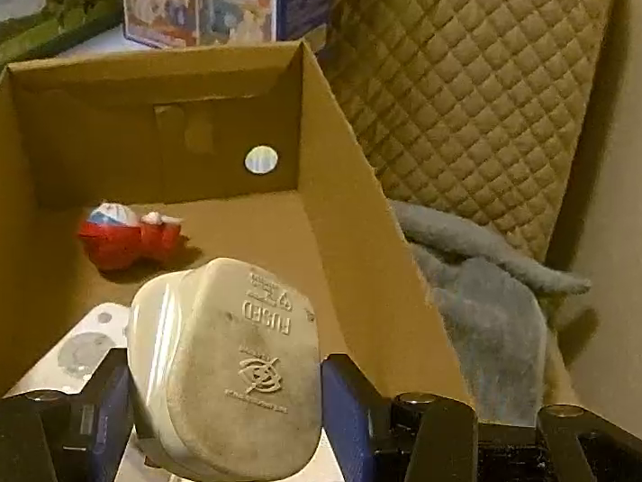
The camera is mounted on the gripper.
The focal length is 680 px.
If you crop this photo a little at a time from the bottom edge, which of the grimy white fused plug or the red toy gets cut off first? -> the grimy white fused plug
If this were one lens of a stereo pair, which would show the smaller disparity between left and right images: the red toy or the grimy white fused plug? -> the red toy
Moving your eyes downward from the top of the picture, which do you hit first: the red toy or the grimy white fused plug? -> the red toy
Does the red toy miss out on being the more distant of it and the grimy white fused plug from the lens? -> no
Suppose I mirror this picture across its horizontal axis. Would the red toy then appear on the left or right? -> left
